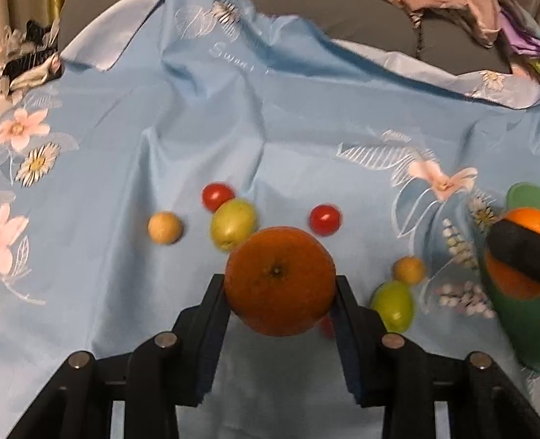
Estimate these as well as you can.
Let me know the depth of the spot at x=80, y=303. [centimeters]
Approx. 18.6 centimeters.
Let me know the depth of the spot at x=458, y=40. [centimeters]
Approx. 47.3 centimeters.
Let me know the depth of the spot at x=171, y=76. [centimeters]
Approx. 41.9 centimeters.
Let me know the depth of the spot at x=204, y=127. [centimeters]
Approx. 31.0 centimeters.
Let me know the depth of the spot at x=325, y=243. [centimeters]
Approx. 25.3 centimeters.
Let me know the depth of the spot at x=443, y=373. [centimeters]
Approx. 6.4 centimeters.
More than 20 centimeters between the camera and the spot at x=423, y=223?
Yes.
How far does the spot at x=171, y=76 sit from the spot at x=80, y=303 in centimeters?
Approx. 37.1 centimeters.
